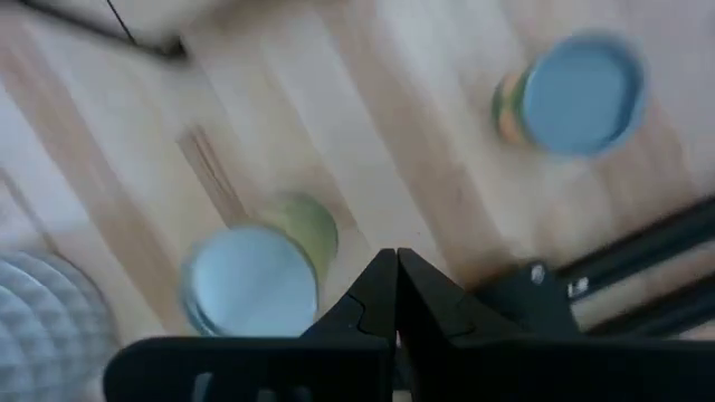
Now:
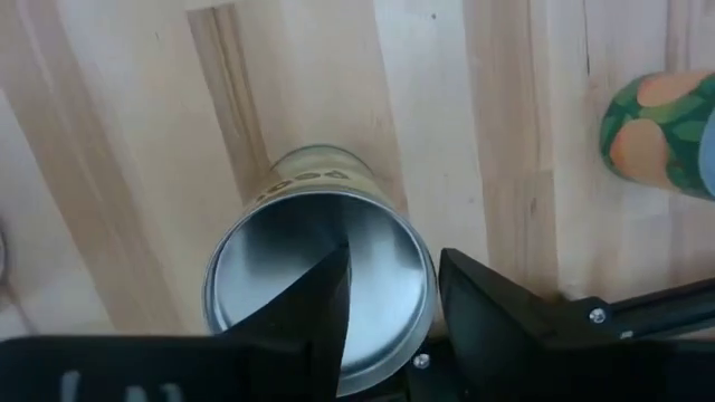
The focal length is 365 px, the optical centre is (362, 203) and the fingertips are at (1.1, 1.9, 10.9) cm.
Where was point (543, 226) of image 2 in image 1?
[474, 211]
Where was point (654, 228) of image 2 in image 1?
[582, 186]
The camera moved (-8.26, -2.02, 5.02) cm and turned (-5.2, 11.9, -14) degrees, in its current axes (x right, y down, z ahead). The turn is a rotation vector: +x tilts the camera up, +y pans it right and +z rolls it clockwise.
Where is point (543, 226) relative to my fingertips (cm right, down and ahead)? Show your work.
Match in image 1: (474, 211)
Lens distortion: small
With the camera's turn undone = (474, 211) rotated by (5.2, -11.9, 14) degrees = (395, 195)
Shift in x = 395 − 543 = -148 px
Pixels from centre = 395 − 362 = 33 px
Depth = (focal length × move right − pixels from centre × move ahead) / shift = (365 × (-8.26) − 33 × 5.02) / (-148) = (-3014.9 − 165.66) / (-148) = -3180.56 / (-148) = 21.5 cm
Right of the camera = (x − centre x) × depth / focal length = (543 − 362) × 21.5 / 365 = 10.7 cm
Down from the camera = (y − centre y) × depth / focal length = (226 − 203) × 21.5 / 365 = 1.4 cm
From the fingertips = (right, down, depth) − fingertips = (10.7, 1.4, 21.5) − (1.1, 1.9, 10.9) = (9.6, -0.5, 10.6) cm
Is that point where the fingertips would close? no
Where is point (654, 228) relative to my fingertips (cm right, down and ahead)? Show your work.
Match in image 1: (582, 186)
Lens distortion: small
With the camera's turn undone = (582, 186) rotated by (5.2, -11.9, 14) degrees = (492, 196)
Shift in x = 492 − 654 = -162 px
Pixels from centre = 492 − 362 = 130 px
Depth = (focal length × move right − pixels from centre × move ahead) / shift = (365 × (-8.26) − 130 × 5.02) / (-162) = (-3014.9 − 652.6) / (-162) = -3667.5 / (-162) = 22.6 cm
Right of the camera ≈ 18.3 cm
Down from the camera ≈ 1.6 cm
From the fingertips = (right, down, depth) − fingertips = (18.3, 1.6, 22.6) − (1.1, 1.9, 10.9) = (17.2, -0.3, 11.7) cm
Is that point where the fingertips would close? no
